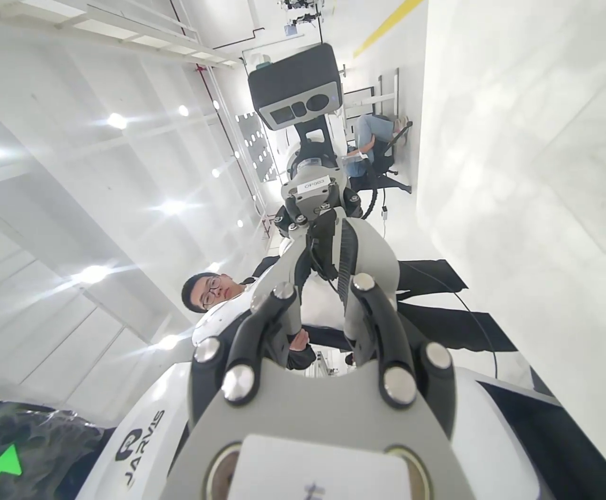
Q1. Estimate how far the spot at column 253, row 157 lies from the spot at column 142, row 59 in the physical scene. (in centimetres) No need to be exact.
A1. roughly 309 cm

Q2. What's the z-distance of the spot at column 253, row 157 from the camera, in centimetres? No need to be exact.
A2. Around 678 cm.

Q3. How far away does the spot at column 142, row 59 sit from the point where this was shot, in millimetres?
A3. Roughly 4604 mm from the viewpoint.

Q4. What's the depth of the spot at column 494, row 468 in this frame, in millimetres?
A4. Maybe 287 mm.

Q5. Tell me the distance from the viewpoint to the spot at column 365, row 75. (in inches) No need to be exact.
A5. The spot at column 365, row 75 sits about 141 in away.

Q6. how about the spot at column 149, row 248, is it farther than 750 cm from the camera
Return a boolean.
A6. False

